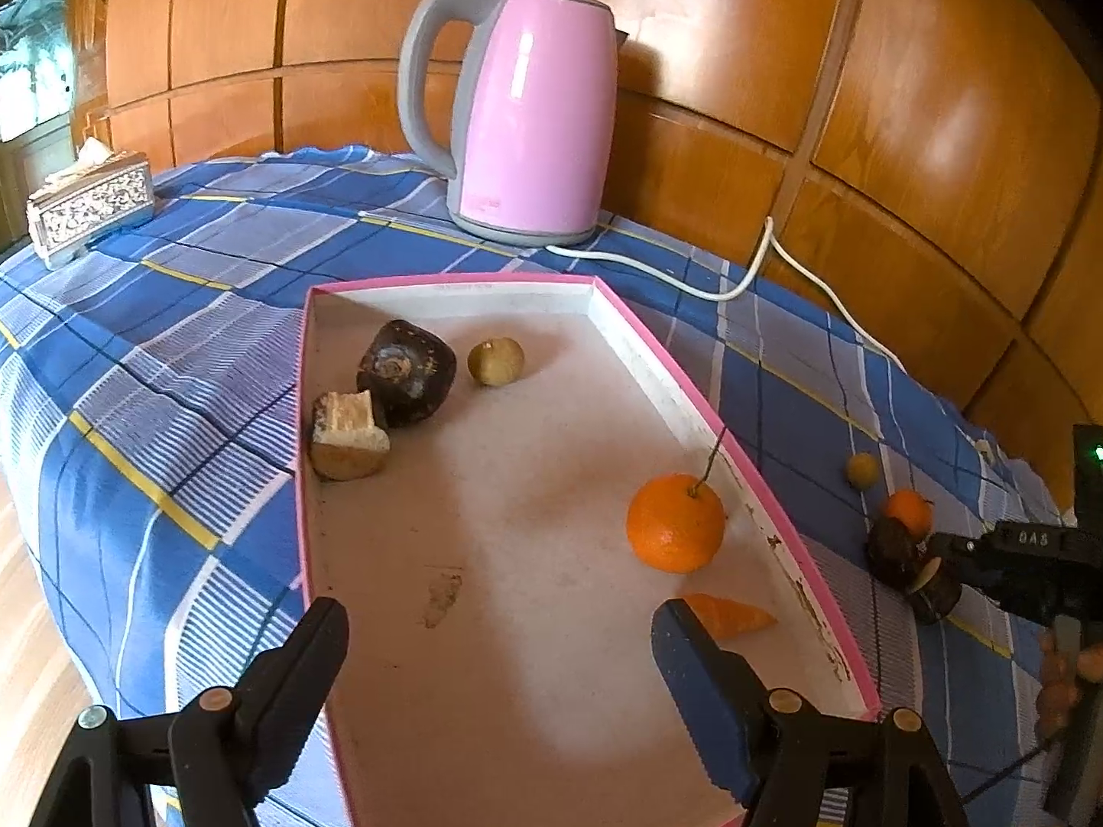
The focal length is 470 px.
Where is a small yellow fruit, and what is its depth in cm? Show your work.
Location: (495, 361)
Edges: (496, 338), (496, 386)
Apparent span = 386 - 338 = 48 px
Real span ~ 2.5 cm
Depth = focal length * real span / apparent span = 470 * 2.5 / 48 = 24.5 cm
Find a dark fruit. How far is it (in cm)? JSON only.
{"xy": [407, 368], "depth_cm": 20.5}
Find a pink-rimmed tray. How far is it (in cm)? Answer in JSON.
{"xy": [521, 768], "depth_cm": 13.1}
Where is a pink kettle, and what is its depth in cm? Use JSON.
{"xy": [525, 164], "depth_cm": 32.3}
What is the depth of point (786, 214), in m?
0.402
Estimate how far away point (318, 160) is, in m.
0.543
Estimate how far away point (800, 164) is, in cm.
35.4
